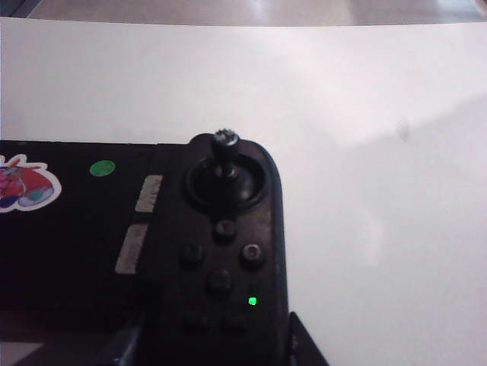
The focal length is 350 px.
Prompt: Tell the distance of the fingers tips to the cartoon sticker. Give it in millimeters. Just the number.
Response: 97

